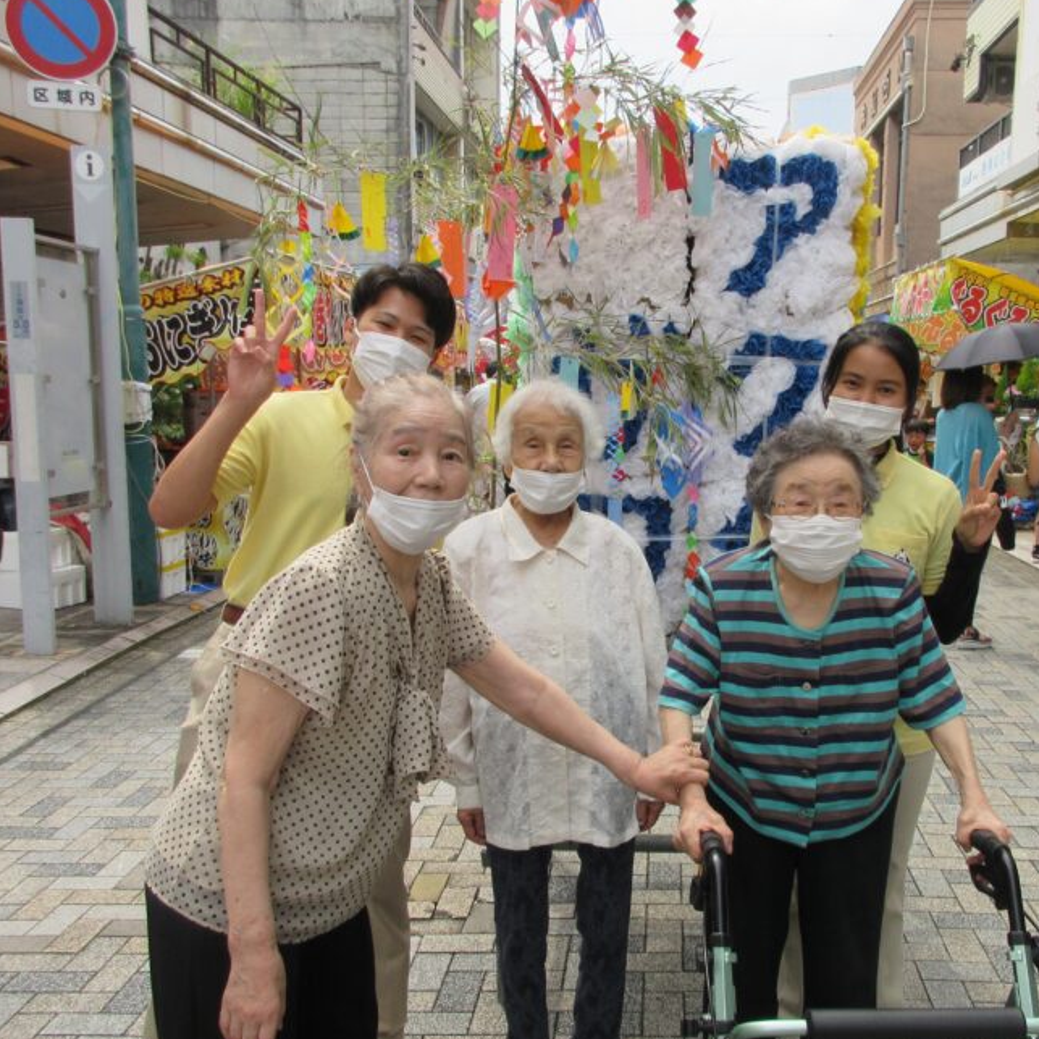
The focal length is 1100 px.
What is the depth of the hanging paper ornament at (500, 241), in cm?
293.0
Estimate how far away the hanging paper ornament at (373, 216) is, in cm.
329.3
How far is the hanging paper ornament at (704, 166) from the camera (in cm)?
313.5
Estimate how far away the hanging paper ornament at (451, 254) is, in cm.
306.2
